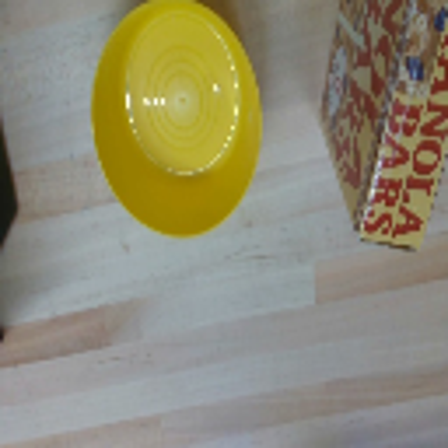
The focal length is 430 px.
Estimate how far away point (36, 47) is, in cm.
33.6
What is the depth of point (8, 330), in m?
0.418
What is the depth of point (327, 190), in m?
0.369
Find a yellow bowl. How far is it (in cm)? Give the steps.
Location: (176, 106)
Opposite edges: (92, 119), (260, 119)
Apparent span = 260 - 92 = 168 px
Actual span ≈ 12.7 cm
Distance from the camera = focal length · actual span / apparent span = 430 · 12.7 / 168 = 32.5 cm
